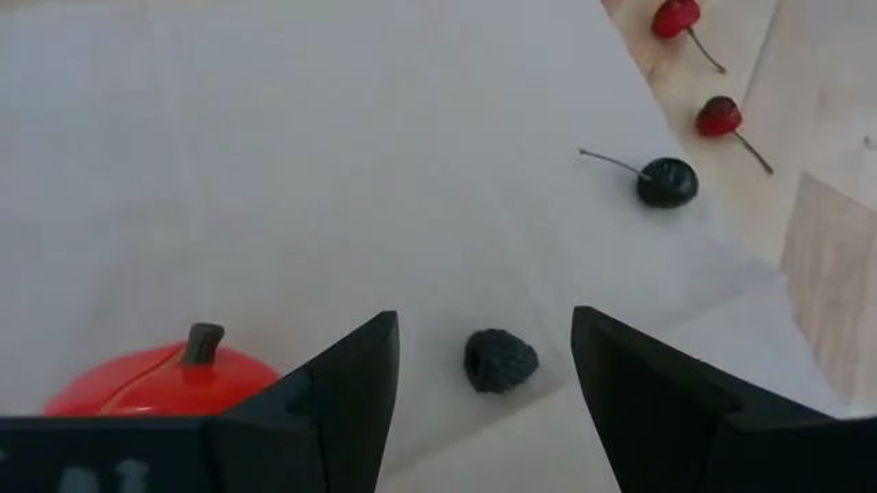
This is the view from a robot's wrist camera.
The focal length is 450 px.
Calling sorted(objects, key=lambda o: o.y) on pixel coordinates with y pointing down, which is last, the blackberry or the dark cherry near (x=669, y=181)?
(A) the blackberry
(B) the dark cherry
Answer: A
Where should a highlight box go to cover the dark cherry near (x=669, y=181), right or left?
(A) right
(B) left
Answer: A
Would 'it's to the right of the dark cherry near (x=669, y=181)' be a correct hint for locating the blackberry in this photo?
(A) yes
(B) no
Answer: B
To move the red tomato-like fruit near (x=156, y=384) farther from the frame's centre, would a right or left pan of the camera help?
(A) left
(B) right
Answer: B
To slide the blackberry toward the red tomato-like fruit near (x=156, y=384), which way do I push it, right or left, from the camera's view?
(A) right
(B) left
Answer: B
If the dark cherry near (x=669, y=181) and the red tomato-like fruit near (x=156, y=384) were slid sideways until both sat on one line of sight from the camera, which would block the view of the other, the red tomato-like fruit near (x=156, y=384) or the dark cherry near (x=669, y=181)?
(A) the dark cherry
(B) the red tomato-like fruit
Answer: B
